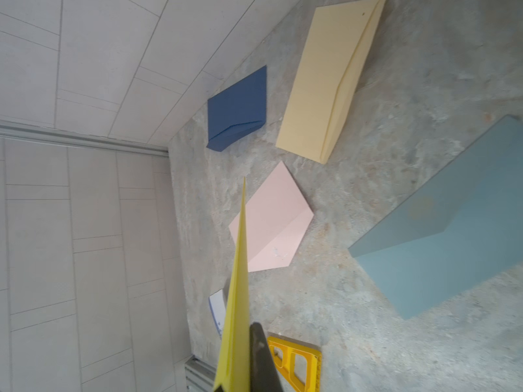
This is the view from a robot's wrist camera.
What is the forward (approach-axis) distance from the jaw tips to the yellow paper located at column 344, row 26, in metres?
Answer: 0.370
In tool terms, how much left/right and up/down until the tool tip points at the yellow paper located at column 344, row 26, in metres?
Answer: 0.153 to the right, 0.173 up
The pink envelope located at column 278, row 211, left of the hand or right of it?
Answer: right
Along the approach axis, how far is the pink envelope located at column 278, row 211 ahead of the jaws, in metres?
Answer: 0.345
